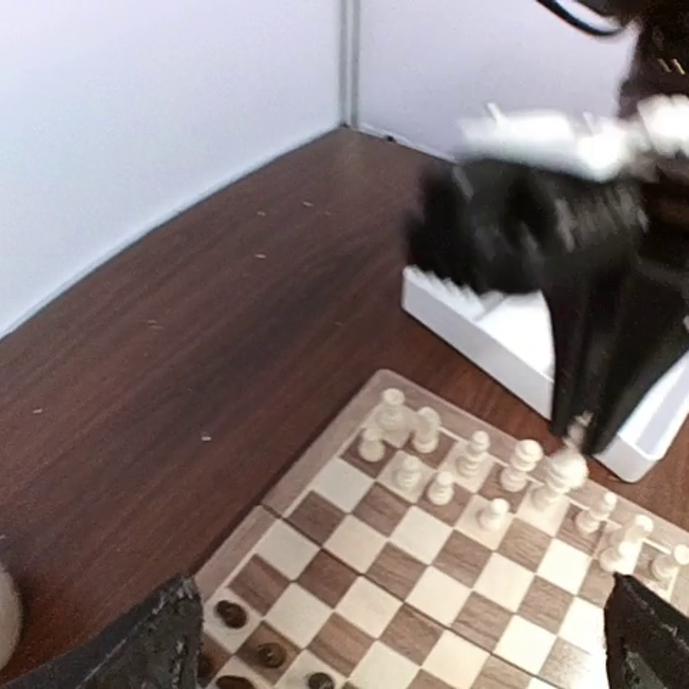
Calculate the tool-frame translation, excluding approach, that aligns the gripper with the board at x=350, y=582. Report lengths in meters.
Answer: left 0.033 m and down 0.147 m
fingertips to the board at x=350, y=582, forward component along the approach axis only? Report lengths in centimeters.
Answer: 12.7 cm
